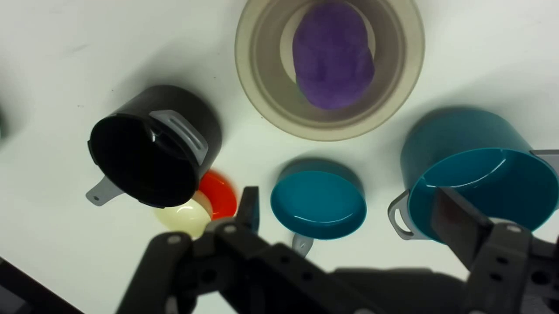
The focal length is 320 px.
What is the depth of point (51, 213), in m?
0.545
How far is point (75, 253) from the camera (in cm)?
61.4
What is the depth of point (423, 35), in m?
0.255
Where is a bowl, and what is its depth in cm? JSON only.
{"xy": [270, 18], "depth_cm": 27.0}
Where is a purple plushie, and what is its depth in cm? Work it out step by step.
Location: (332, 57)
Endpoints: (294, 62), (369, 49)
Apparent span = sqrt((369 - 294)**2 + (62 - 49)**2) = 76 px
Physical span ~ 6.1 cm
Depth = focal length * physical span / apparent span = 320 * 6.1 / 76 = 25.7 cm
